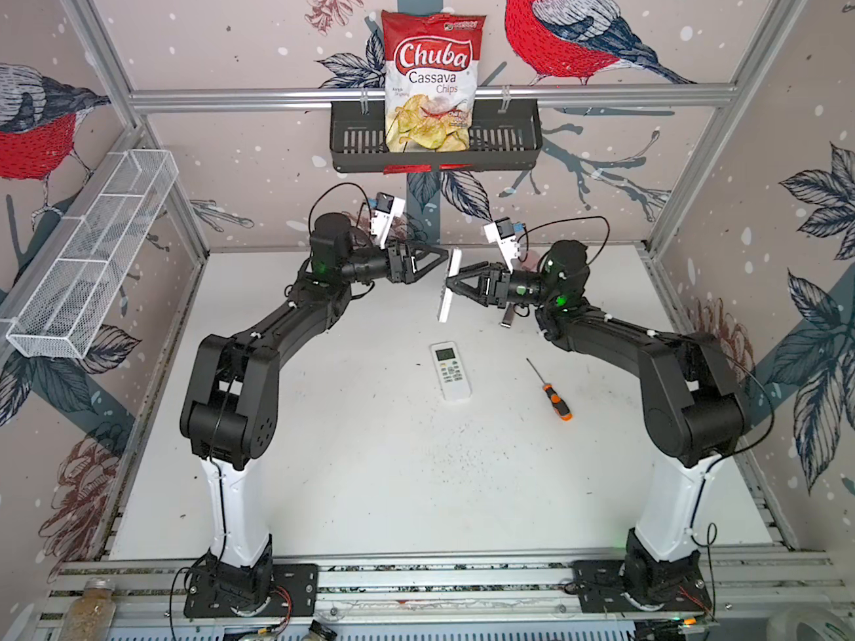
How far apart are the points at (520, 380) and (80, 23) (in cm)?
104.0
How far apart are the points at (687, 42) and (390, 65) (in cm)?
56.3
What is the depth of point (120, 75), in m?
0.904
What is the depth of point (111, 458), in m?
0.905
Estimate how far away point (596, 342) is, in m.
0.677
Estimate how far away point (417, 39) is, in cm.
83.3
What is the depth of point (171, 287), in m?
1.175
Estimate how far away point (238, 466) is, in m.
0.540
